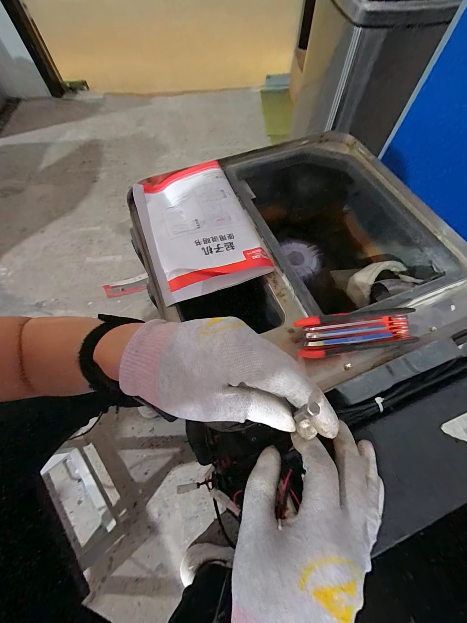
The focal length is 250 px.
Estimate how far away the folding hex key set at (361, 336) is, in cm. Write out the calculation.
Edge pixels: (295, 339), (410, 326)
True size ≈ 11.8 cm
Apparent size = √((410 − 295)² + (339 − 326)²) = 116 px
Depth = focal length × true size ÷ apparent size = 250 × 11.8 ÷ 116 = 25.4 cm
